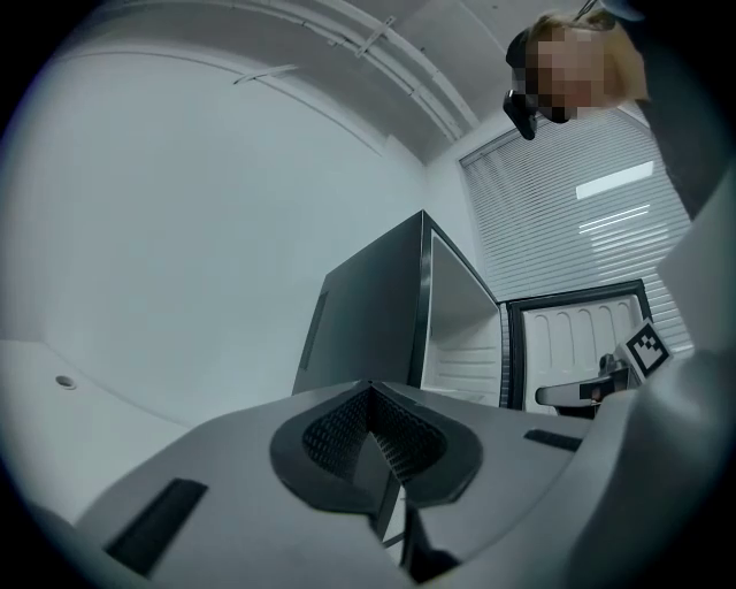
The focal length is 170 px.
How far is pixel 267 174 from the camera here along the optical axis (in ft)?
1.511

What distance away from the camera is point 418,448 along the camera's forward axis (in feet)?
0.205

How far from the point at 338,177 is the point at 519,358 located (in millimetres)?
881

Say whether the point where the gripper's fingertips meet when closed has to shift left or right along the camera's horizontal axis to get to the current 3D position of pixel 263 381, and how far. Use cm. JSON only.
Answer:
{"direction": "left", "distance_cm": 25.5}

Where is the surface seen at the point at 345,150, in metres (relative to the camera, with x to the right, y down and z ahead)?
(-0.111, -0.737, 0.717)

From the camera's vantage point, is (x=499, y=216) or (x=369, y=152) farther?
(x=369, y=152)

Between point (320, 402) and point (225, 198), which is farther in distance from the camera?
point (225, 198)

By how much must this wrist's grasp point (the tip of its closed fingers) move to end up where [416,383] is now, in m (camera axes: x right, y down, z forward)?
(0.041, 0.034, 0.050)

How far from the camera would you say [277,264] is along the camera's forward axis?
43.9 centimetres

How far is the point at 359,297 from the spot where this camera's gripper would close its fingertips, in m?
0.190

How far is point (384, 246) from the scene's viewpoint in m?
0.290

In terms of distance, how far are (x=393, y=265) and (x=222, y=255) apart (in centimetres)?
41.9

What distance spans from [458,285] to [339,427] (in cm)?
36.0

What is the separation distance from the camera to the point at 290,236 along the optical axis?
476mm

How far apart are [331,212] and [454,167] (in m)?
1.020

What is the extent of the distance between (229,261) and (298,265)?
0.184 meters

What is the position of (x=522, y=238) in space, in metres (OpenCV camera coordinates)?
(0.606, -0.227, 0.529)

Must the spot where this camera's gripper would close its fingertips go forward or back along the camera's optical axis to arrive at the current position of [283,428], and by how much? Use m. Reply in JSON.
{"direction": "back", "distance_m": 0.057}

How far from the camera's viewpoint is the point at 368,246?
340 mm

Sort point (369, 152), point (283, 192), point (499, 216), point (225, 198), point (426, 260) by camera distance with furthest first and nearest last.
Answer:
point (369, 152), point (499, 216), point (283, 192), point (225, 198), point (426, 260)

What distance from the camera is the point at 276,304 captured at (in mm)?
416

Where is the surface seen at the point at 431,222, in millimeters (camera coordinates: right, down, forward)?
(100, -116, 250)

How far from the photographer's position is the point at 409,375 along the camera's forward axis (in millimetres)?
157

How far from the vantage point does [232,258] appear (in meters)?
0.370

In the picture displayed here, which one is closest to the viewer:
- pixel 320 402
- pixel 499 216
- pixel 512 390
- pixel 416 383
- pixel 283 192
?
pixel 320 402

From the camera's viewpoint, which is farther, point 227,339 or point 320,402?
point 227,339

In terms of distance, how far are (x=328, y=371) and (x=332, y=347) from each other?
0.133ft
